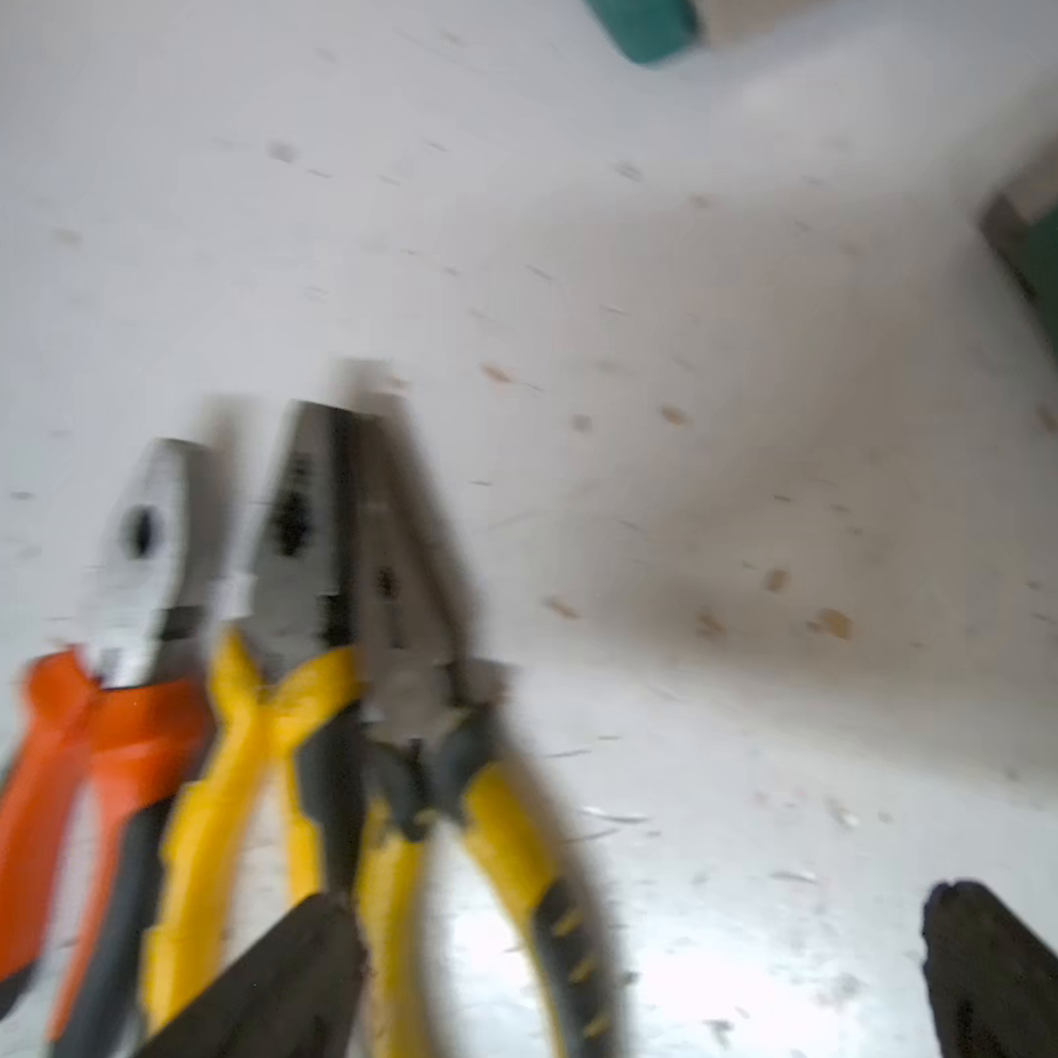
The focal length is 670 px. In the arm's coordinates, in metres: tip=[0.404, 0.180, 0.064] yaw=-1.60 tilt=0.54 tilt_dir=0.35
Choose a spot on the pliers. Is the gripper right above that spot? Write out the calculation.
Pliers: pixel (113, 696)
Going straight down, the gripper lands at: (683, 810)
Gap right in the picture ≈ -0.137 m
Gap up in the picture ≈ 0.019 m
Picture right, in the arm's axes = (cos(yaw), sin(yaw)) = (cos(-1.60), sin(-1.60)) = (-0.029, -1.000)
Picture up, in the arm's axes = (-sin(yaw), cos(yaw)) = (1.000, -0.029)
Move = gap right × picture right + gap up × picture up = -0.137 × (-0.029, -1.000) + 0.019 × (1.000, -0.029) = (0.023, 0.136) m
Target = tip + move = (0.404, 0.180) + (0.023, 0.136) = (0.427, 0.316) m
Length of the move = √(0.023² + 0.136²) = 0.138 m
Lined up (within 0.02 m)? 0.138 ≥ 0.02, so no
